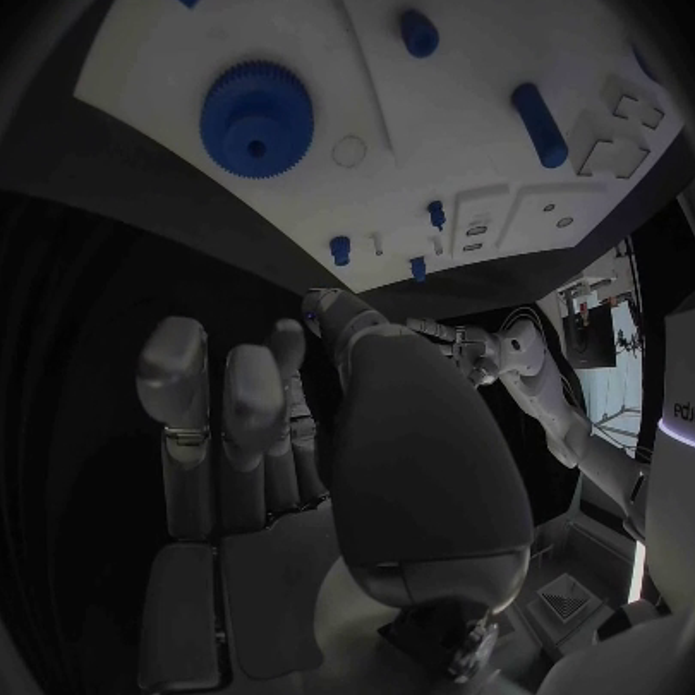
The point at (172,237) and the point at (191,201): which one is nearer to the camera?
point at (191,201)
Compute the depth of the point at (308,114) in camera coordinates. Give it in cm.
9.7
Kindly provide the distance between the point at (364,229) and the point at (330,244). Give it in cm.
4.0
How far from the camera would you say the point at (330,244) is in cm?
24.2
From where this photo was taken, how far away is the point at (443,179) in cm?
16.5
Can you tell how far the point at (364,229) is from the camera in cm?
22.6
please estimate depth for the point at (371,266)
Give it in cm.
31.0
